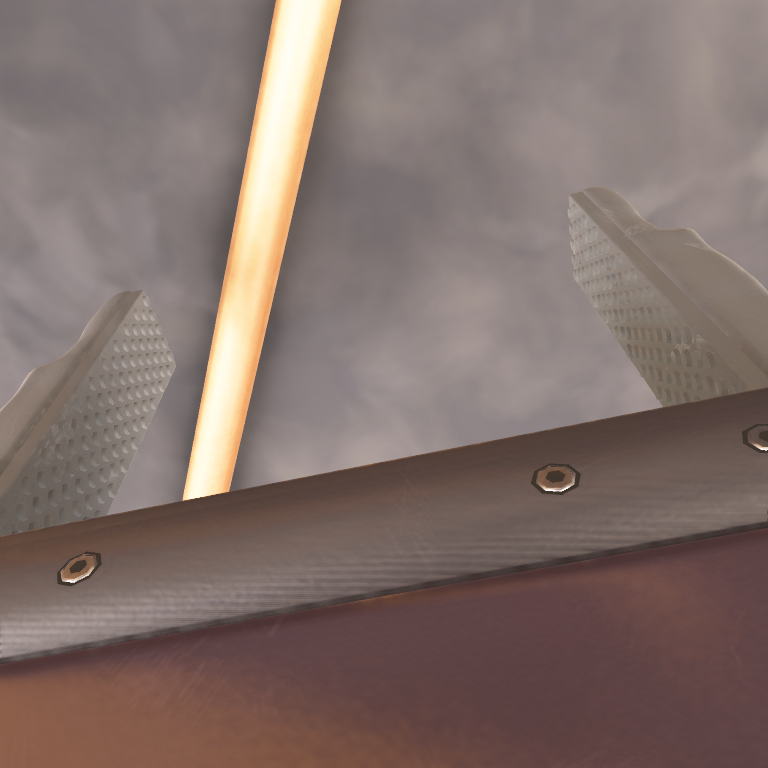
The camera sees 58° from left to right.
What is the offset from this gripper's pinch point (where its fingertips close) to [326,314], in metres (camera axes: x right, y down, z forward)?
(-0.013, 0.003, 0.049)

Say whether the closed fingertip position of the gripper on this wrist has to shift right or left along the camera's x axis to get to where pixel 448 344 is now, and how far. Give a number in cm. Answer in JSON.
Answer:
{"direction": "right", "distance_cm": 2.8}

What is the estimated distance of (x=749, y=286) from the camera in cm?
11.4

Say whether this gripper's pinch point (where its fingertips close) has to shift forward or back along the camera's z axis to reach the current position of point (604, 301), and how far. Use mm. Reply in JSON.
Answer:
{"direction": "back", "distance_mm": 27}

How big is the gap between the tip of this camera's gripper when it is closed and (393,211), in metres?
0.042

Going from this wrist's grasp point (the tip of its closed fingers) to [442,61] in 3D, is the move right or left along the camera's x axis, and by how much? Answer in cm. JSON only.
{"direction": "right", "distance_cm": 2.2}

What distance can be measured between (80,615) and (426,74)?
0.568ft

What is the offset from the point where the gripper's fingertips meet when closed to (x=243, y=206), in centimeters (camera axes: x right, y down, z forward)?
(-3.4, -2.5, 1.6)

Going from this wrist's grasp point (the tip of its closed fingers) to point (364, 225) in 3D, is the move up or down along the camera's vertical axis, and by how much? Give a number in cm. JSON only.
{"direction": "up", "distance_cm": 2.3}

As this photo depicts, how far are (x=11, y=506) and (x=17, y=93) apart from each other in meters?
0.138

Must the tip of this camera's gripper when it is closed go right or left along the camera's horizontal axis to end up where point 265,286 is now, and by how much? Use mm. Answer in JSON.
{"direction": "left", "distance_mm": 30}

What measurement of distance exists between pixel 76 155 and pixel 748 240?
0.687 ft

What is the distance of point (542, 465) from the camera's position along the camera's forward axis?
7.1 centimetres

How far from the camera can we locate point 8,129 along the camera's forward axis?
0.200 metres

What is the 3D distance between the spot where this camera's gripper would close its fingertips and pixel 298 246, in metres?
0.045

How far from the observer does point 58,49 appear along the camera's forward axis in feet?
0.621

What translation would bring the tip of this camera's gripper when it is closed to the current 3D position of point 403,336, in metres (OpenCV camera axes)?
(0.013, 0.010, 0.054)

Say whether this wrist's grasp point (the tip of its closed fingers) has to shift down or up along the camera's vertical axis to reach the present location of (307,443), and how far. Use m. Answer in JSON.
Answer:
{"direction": "down", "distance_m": 0.049}

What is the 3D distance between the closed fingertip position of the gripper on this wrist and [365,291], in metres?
0.045

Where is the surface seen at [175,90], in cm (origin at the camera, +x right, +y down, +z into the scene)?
(-5.9, -8.3, 19.6)
